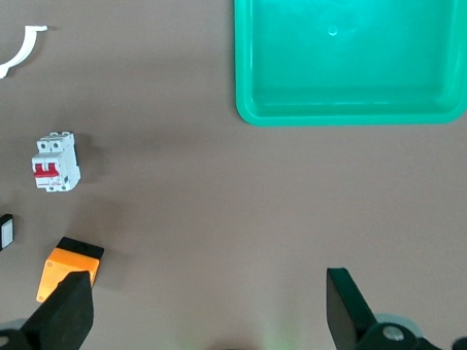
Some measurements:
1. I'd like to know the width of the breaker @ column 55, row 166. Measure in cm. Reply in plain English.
My estimate is 6.3 centimetres.
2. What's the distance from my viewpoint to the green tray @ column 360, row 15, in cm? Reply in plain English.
About 55.2 centimetres from the camera.
